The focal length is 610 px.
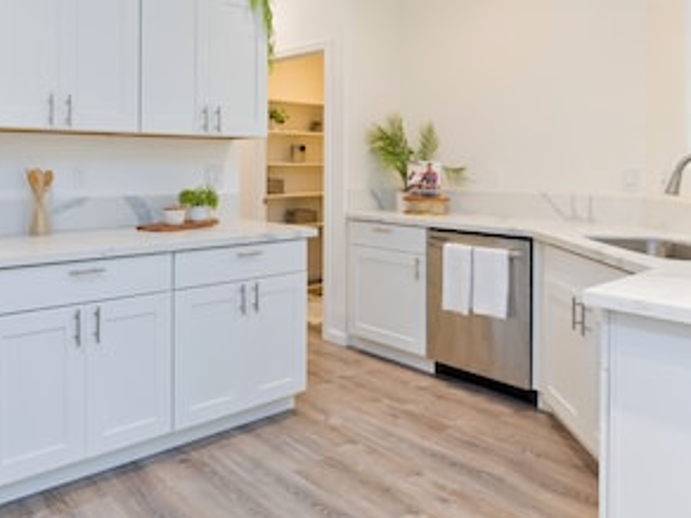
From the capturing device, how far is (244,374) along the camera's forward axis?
2851 mm

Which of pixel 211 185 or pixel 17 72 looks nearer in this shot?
pixel 17 72

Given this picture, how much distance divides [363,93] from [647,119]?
5.43 feet

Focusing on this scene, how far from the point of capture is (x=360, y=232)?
4.02 m

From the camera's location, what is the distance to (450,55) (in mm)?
4183

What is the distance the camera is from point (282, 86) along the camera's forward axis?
5787 mm

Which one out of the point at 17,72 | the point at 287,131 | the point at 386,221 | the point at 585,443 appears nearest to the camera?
the point at 17,72

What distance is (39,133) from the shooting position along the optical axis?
2527 mm

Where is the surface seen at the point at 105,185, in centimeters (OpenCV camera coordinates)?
(-118, -36, 280)

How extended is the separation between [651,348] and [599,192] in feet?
7.30

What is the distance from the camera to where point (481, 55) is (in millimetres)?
4056

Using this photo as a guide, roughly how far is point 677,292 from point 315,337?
305 centimetres

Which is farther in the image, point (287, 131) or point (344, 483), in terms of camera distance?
point (287, 131)

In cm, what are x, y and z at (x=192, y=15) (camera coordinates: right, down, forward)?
(-74, -118, 273)

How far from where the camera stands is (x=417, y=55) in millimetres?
4347

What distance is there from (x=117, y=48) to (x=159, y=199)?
84 cm

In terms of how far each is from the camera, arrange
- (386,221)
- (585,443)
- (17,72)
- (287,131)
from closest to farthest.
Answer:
(17,72) → (585,443) → (386,221) → (287,131)

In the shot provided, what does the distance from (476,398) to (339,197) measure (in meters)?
1.48

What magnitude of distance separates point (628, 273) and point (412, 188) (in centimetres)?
175

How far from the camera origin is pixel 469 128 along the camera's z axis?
4.18 m

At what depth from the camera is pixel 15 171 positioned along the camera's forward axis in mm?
2478

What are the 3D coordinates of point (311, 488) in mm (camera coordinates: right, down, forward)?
(-162, 850, 2500)

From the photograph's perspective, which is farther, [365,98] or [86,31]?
[365,98]
